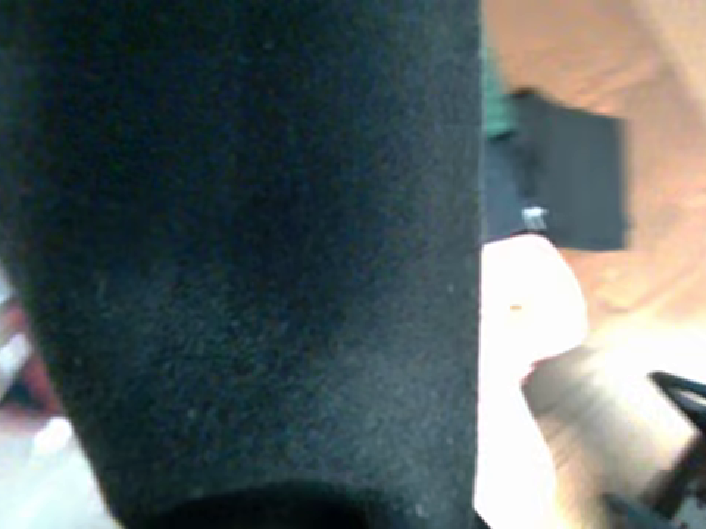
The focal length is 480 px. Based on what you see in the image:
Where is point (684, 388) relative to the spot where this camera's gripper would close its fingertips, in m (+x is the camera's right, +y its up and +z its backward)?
(0.249, -0.059, -0.260)

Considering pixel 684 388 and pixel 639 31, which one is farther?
pixel 639 31

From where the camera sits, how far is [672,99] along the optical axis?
28.27 inches

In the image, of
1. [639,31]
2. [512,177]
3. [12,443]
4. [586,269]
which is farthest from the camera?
[639,31]

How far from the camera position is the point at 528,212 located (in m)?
0.51

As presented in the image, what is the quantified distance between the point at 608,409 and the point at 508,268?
208 mm

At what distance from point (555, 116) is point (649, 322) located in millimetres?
275

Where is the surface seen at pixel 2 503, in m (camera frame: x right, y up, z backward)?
(-0.213, -0.145, -0.284)

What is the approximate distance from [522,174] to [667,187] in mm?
295

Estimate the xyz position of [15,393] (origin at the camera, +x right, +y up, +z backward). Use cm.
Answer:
(-21.3, -8.1, -29.6)

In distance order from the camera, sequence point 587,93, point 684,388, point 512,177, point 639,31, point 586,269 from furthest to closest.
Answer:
point 639,31, point 587,93, point 586,269, point 512,177, point 684,388

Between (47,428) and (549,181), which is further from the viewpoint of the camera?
(549,181)

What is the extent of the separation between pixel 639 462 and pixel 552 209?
11.58 inches

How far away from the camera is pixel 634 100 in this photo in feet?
2.21

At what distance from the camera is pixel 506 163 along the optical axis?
499 millimetres

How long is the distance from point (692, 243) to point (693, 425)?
38.6cm

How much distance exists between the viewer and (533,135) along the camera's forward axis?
533 millimetres

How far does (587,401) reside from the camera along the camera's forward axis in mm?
511

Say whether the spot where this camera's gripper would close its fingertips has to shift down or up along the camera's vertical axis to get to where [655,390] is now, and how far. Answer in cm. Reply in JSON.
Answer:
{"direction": "down", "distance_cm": 11.4}

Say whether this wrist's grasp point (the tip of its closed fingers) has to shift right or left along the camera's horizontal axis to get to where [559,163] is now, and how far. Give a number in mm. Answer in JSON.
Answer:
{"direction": "right", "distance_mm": 239}

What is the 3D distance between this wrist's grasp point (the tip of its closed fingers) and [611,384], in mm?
534

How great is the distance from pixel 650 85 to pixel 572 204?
1.024 ft

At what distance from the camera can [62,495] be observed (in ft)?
0.98

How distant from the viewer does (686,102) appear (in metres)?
0.73

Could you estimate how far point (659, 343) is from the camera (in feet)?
1.90

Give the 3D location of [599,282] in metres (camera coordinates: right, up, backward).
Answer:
(0.289, -0.022, -0.560)
